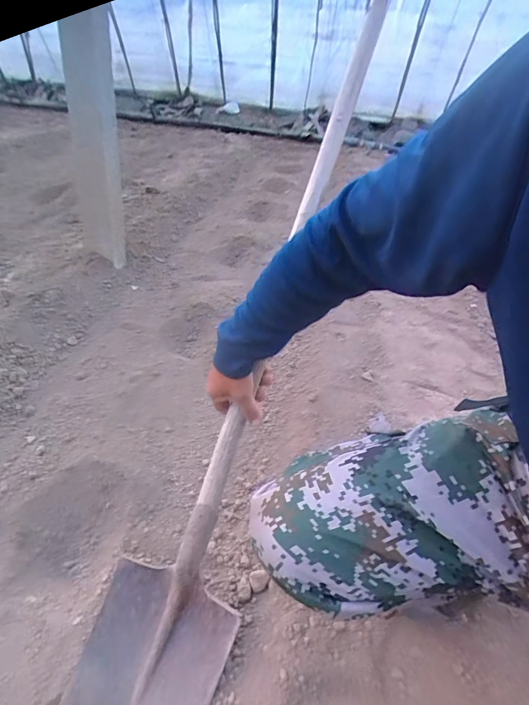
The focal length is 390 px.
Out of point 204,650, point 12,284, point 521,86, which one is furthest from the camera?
point 12,284

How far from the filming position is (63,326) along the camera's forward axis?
4.015ft

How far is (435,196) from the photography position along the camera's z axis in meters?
0.315

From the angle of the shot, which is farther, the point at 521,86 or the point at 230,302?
the point at 230,302

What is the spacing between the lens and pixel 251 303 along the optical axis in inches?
20.41

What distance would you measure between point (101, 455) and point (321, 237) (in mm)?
661

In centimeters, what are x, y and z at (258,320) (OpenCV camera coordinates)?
(-0.9, -4.0, 51.5)

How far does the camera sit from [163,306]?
1.414 meters

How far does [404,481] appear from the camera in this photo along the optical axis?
1.326 feet

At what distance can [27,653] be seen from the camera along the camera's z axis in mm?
556

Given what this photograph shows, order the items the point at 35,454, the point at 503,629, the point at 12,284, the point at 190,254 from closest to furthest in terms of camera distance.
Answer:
the point at 503,629, the point at 35,454, the point at 12,284, the point at 190,254

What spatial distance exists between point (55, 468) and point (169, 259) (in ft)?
3.694

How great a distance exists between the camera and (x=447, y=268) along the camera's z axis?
31.6cm

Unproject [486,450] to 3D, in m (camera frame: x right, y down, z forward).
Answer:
(0.243, 0.108, 0.429)

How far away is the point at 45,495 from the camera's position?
30.09 inches

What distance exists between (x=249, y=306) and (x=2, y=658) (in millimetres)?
645

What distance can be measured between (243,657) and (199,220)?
2.013m

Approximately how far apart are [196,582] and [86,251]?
1379 millimetres

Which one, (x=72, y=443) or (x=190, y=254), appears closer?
(x=72, y=443)

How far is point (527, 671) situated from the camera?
560 millimetres

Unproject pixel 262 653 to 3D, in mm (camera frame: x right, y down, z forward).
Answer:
(-3, 443, 545)

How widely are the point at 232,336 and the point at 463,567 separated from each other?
1.203 feet
